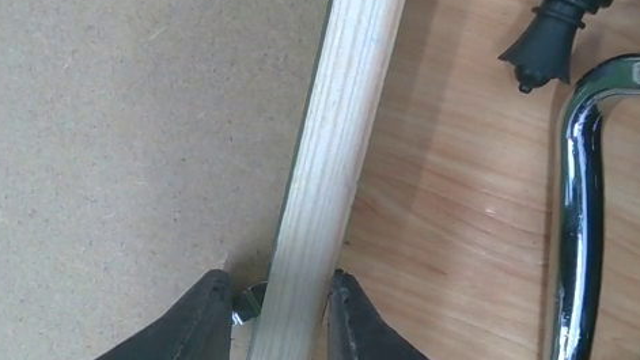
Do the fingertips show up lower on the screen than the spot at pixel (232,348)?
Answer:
No.
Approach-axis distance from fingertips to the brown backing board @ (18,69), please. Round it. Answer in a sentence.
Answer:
The brown backing board @ (18,69) is 4 centimeters ahead.
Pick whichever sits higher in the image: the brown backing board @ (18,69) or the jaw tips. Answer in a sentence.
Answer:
In the image, the brown backing board @ (18,69) appears higher than the jaw tips.
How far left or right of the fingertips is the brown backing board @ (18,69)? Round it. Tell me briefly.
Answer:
From here, 7 centimeters left.
